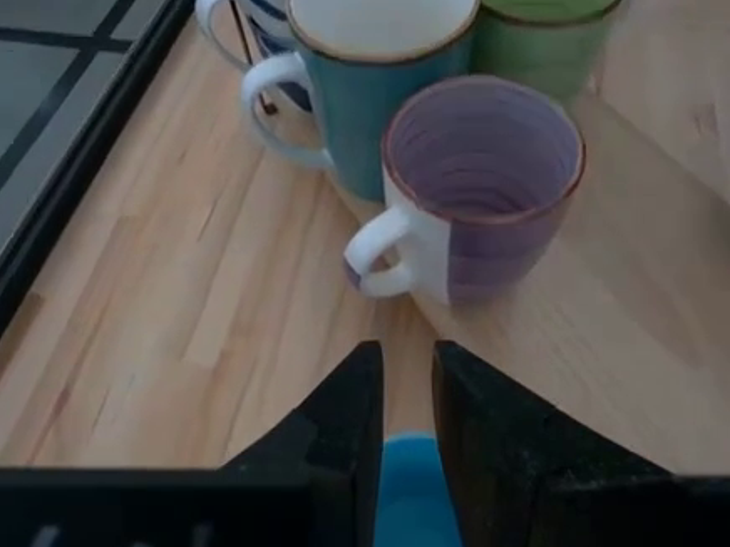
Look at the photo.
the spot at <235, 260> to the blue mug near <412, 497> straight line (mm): 199
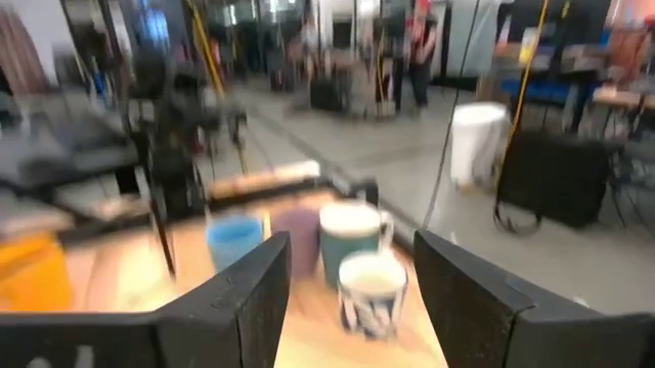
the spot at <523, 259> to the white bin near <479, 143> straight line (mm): 1096
